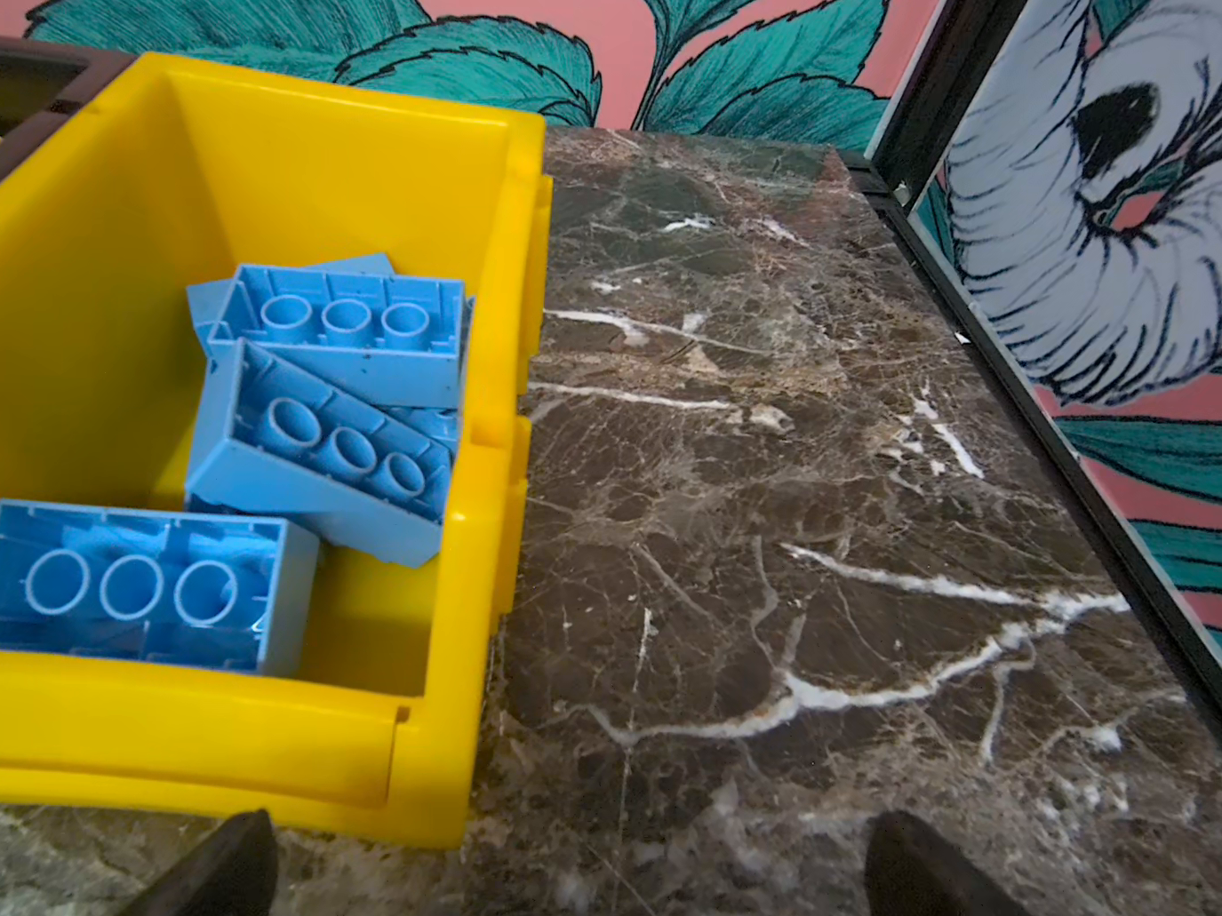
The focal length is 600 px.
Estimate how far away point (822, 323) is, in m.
0.269
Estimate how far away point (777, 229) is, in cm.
31.0
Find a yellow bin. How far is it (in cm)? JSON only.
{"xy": [7, 378], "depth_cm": 12.7}
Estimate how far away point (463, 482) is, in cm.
10.3
